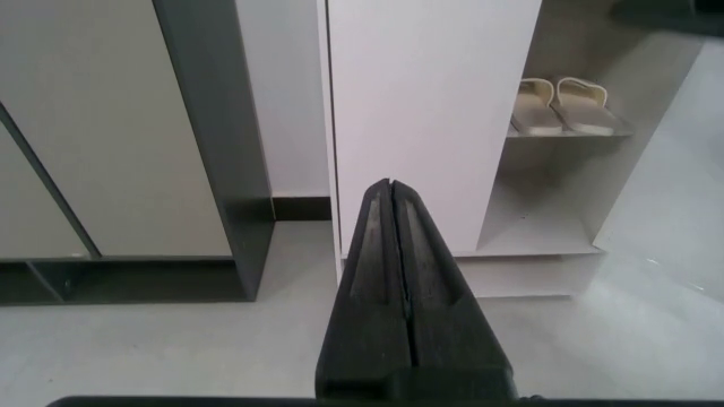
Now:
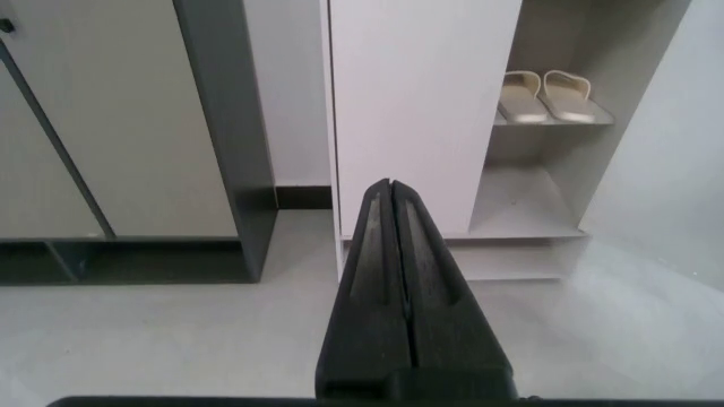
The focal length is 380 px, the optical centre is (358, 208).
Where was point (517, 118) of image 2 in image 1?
[530, 129]
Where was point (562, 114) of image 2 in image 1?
[578, 126]
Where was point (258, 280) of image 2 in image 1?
[254, 298]
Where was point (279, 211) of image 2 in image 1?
[277, 223]
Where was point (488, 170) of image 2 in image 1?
[498, 183]
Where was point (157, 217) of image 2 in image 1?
[145, 236]
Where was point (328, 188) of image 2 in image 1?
[327, 198]
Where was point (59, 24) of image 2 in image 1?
[30, 32]
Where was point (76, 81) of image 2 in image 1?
[52, 94]
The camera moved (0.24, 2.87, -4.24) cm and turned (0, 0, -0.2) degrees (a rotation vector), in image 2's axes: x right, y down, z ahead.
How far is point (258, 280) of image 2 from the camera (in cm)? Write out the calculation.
In image 1: (254, 298)
Lens distortion: small
Corrected for the turn = (254, 298) rotated by (0, 0, 0.2) degrees = (254, 298)
Disparity in y = 298 - 280 = 18 px
Pixels from centre = 298 - 208 = 90 px
Depth = (focal length * move down - pixels from centre * move ahead) / disparity = (380 * 2.87 - 90 * (-4.24)) / 18 = (1090.6 - (-381.6)) / 18 = 1472.2 / 18 = 81.8 cm
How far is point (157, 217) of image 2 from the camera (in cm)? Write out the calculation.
In image 1: (145, 236)
Lens distortion: small
Corrected for the turn = (145, 236) rotated by (0, 0, 0.2) degrees = (145, 235)
Disparity in y = 235 - 217 = 18 px
Pixels from centre = 235 - 208 = 27 px
Depth = (focal length * move down - pixels from centre * move ahead) / disparity = (380 * 2.87 - 27 * (-4.24)) / 18 = (1090.6 - (-114.48)) / 18 = 1205.08 / 18 = 66.9 cm
